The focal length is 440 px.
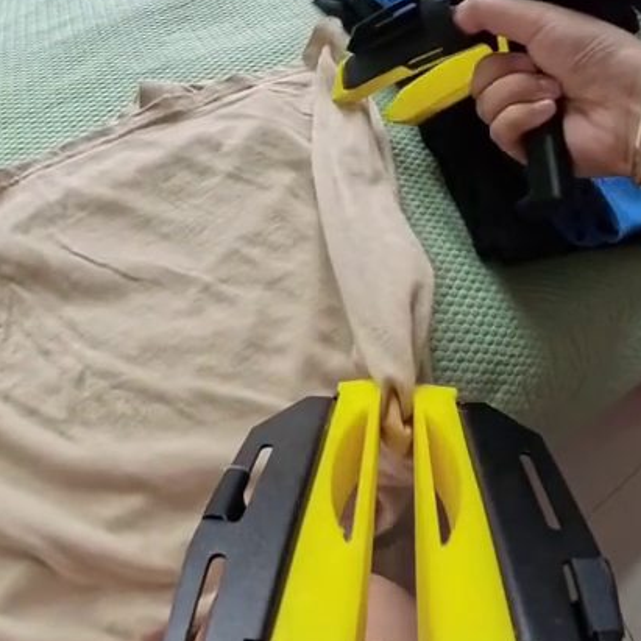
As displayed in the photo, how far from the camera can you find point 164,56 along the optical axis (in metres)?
0.43

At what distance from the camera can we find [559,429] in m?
0.36

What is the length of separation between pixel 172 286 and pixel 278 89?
226 millimetres

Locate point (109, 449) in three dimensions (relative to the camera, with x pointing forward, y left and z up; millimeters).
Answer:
(253, 135, -75)

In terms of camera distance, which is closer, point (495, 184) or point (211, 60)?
point (495, 184)

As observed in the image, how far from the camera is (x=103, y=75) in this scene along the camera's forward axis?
40.8 cm

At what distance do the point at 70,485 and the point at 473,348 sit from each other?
0.978 ft

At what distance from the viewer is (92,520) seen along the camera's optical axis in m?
0.24

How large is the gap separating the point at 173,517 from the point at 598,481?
1.00 m

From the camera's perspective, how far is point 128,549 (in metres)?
0.23

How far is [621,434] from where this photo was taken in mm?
911

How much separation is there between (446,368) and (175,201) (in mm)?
253

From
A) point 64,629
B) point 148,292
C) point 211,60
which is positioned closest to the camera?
point 64,629

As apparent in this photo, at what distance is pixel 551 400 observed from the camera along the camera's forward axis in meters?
0.34

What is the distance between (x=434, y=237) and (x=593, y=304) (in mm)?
169

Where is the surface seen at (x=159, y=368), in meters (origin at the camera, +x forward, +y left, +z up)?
(0.279, 0.106, -0.028)

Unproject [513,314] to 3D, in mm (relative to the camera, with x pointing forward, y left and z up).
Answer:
(333, -156, 9)

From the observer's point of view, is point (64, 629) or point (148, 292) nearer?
point (64, 629)

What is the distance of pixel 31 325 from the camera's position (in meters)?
0.29

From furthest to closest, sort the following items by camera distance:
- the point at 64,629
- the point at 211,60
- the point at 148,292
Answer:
the point at 211,60 → the point at 148,292 → the point at 64,629

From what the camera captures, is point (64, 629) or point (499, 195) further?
point (499, 195)

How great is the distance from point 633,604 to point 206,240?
1.16 m

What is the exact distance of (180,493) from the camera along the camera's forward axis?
249 millimetres
